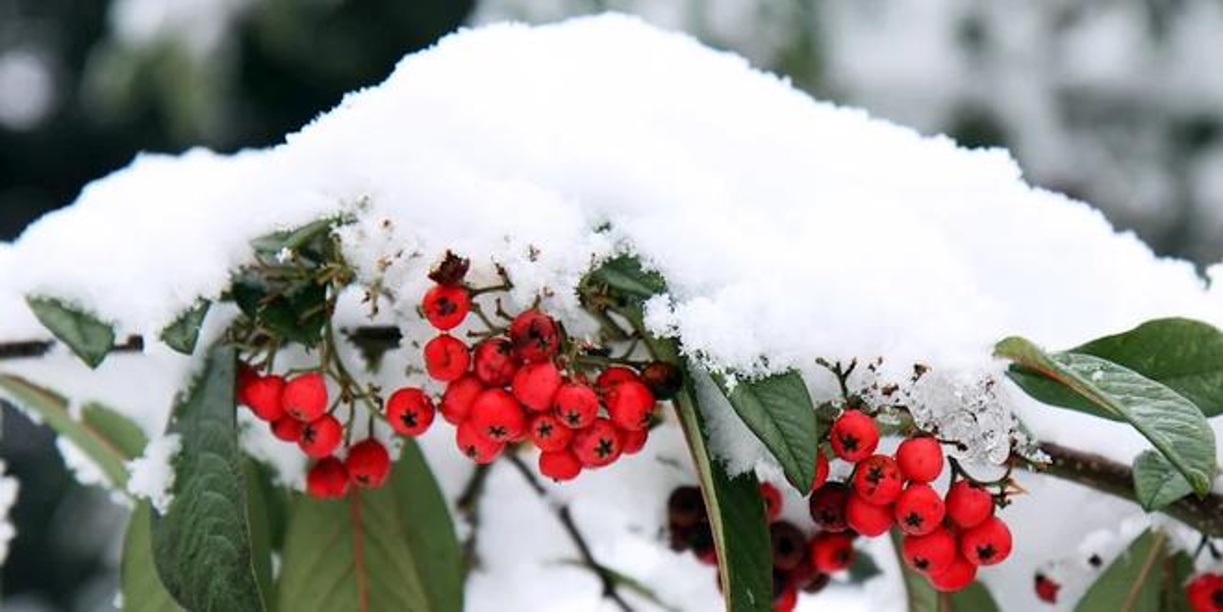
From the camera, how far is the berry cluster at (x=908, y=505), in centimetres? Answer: 33.1
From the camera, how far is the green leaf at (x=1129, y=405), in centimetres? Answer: 31.4
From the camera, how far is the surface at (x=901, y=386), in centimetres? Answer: 32.8
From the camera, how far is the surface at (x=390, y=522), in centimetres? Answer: 39.8
